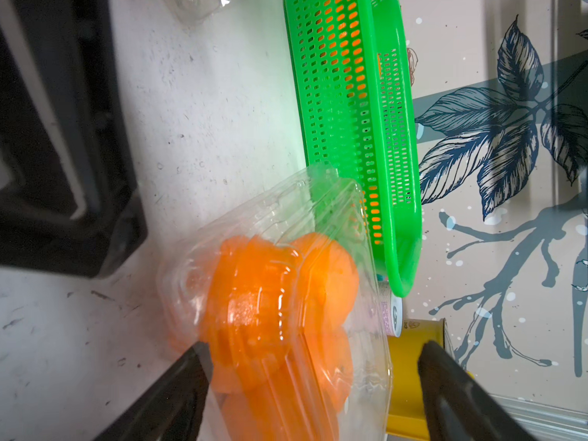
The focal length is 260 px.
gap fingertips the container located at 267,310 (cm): 3.5
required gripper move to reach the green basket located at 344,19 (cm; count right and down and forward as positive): [2.5, -12.6, 22.5]
